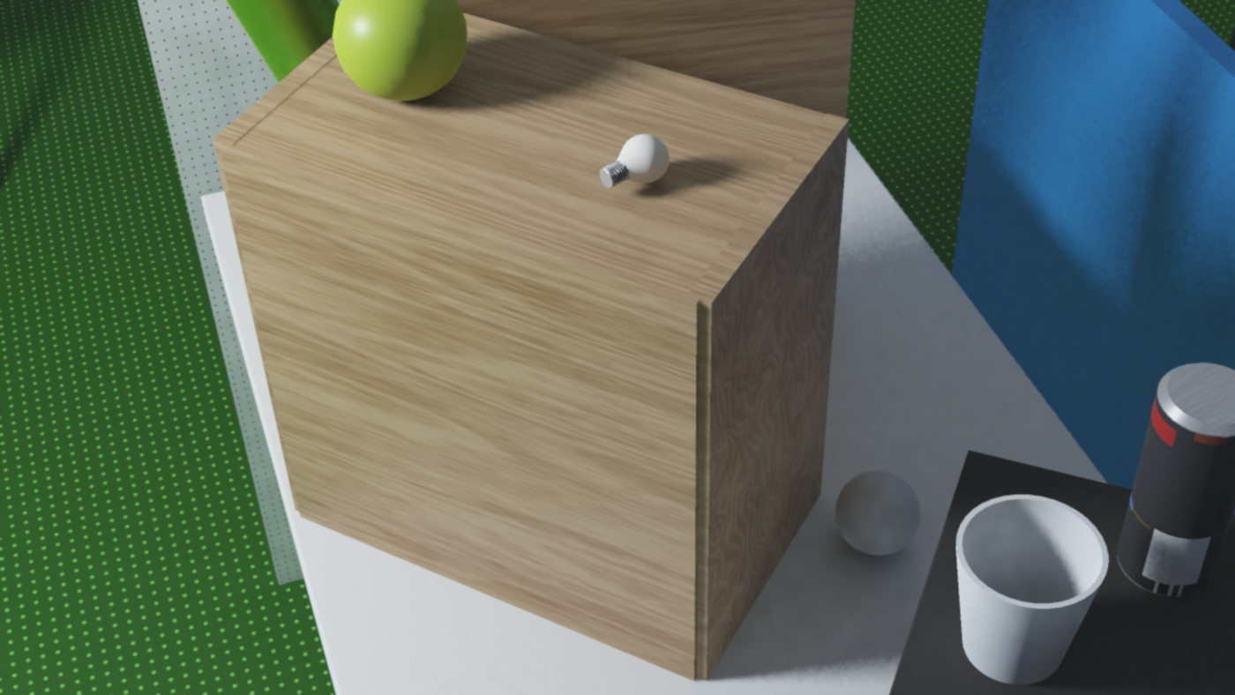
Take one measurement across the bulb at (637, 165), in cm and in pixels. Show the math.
Actual size ≈ 3.2 cm
Endpoints: (620, 183), (662, 141)
Size in pixels = √((662 - 620)² + (183 - 141)²) = 59 px
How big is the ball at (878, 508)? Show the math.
Actual size ≈ 5.6 cm
Endpoints: (878, 470), (878, 555)
Size in pixels = 555 - 470 = 85 px
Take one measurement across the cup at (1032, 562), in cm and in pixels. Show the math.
Actual size ≈ 9.8 cm
Endpoints: (1032, 496), (1032, 683)
Size in pixels = 683 - 496 = 187 px
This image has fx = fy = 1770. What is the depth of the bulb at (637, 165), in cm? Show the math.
Depth = focal length · actual size / size in pixels = 1770 · 3.2 / 59 = 96.0 cm
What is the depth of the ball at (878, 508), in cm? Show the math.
Depth = focal length · actual size / size in pixels = 1770 · 5.6 / 85 = 116.6 cm
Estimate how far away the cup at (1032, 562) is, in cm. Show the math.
Depth = focal length · actual size / size in pixels = 1770 · 9.8 / 187 = 92.8 cm
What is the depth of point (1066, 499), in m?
1.031
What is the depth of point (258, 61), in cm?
166.2
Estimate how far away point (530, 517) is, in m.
1.096
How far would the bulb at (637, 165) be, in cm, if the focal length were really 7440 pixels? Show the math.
Depth = focal length · actual size / size in pixels = 7440 · 3.2 / 59 = 403.5 cm
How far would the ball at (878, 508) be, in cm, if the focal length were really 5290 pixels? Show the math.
Depth = focal length · actual size / size in pixels = 5290 · 5.6 / 85 = 348.5 cm
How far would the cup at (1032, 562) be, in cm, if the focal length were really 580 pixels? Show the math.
Depth = focal length · actual size / size in pixels = 580 · 9.8 / 187 = 30.4 cm
